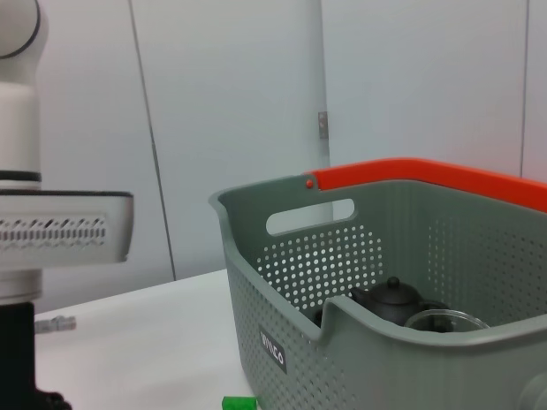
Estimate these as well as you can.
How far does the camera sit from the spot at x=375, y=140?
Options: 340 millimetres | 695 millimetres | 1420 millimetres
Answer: 695 millimetres
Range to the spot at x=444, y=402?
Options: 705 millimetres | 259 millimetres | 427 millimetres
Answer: 259 millimetres
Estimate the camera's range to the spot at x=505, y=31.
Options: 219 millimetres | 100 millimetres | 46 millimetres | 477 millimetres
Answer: 477 millimetres
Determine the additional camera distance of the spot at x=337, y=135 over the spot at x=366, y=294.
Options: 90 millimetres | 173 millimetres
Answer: 173 millimetres
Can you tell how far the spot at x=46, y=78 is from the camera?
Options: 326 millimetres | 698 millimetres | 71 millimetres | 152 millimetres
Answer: 698 millimetres
